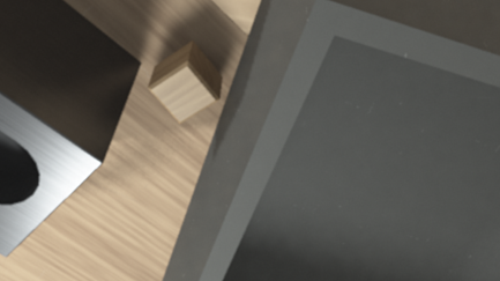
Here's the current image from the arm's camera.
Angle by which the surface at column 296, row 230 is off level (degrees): 0
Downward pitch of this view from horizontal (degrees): 55
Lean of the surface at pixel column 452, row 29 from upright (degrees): 0
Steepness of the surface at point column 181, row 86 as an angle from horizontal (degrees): 0
